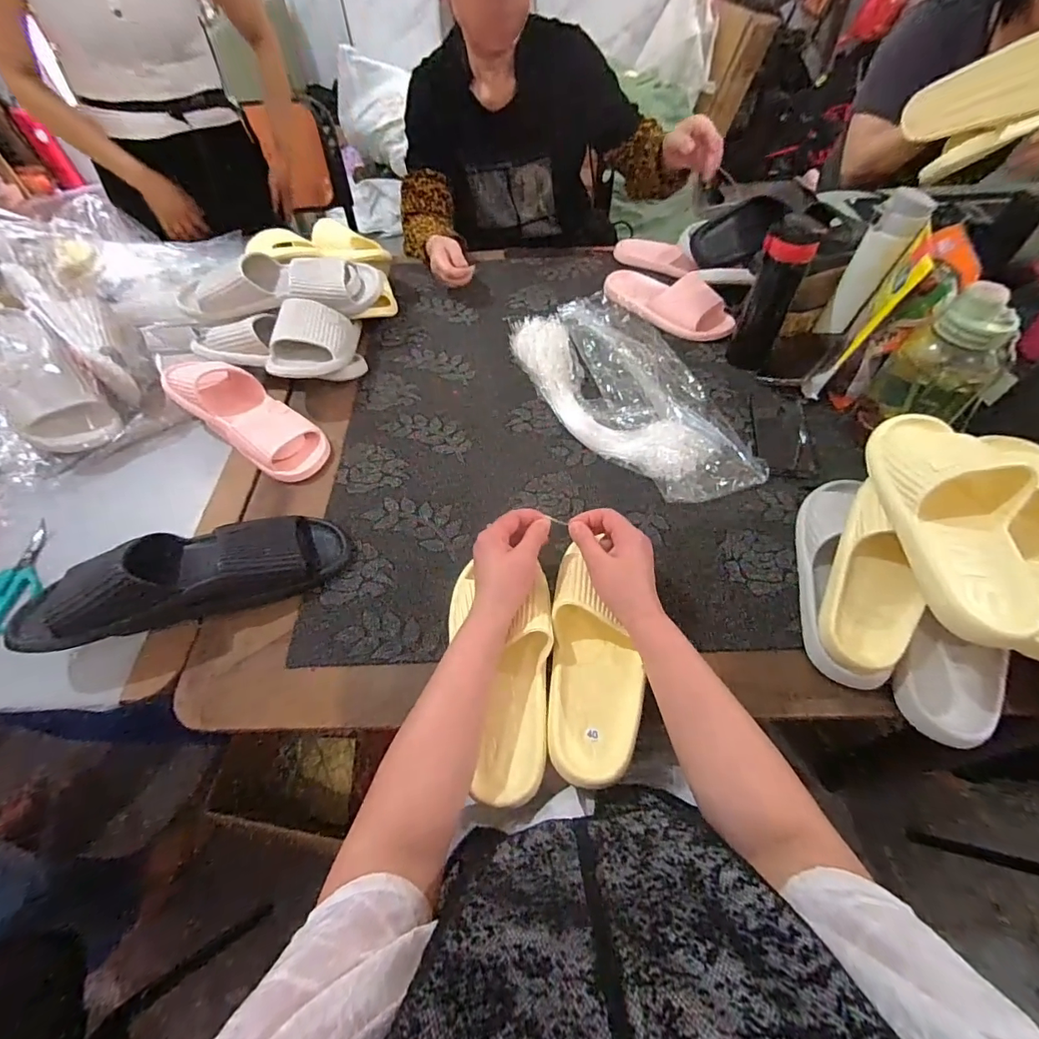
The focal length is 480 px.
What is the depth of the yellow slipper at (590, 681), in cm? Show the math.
Edge pixels: (576, 545), (566, 781)
True size parallel to the image plane: about 24.3 cm
Size in pixels = sqrt((576 - 566)^2 + (781 - 545)^2) = 236 px
Depth = focal length * true size / size in pixels = 480 * 24.3 / 236 = 49.4 cm
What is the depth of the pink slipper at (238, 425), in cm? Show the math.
Edge pixels: (180, 362), (319, 472)
True size parallel to the image plane: about 25.7 cm
Size in pixels = sqrt((319 - 180)^2 + (472 - 362)^2) = 177 px
Depth = focal length * true size / size in pixels = 480 * 25.7 / 177 = 69.7 cm
